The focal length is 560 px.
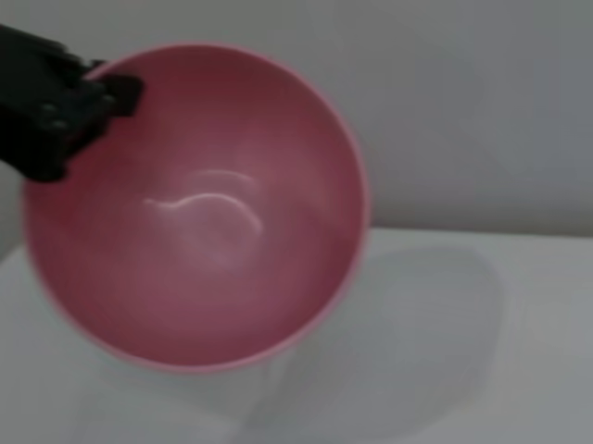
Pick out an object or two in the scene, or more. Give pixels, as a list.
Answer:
- bowl [195,213]

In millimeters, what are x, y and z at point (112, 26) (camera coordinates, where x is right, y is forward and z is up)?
(-167, 496, 173)

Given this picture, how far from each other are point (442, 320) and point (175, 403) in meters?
0.231

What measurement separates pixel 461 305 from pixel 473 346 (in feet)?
0.143

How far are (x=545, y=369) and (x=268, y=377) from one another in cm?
21.3

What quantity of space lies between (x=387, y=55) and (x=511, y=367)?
10.33 inches

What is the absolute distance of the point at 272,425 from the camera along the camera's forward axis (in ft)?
1.398

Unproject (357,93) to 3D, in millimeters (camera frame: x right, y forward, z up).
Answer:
(47, 488, 113)

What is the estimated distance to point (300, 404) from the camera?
1.440 feet

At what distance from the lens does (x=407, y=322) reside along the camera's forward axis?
0.486m

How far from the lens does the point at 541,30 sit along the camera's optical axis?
418mm

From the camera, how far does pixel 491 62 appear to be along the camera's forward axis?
44.3cm

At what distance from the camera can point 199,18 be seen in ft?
1.562

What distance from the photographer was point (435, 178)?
1.741 ft

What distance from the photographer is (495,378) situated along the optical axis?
422 millimetres
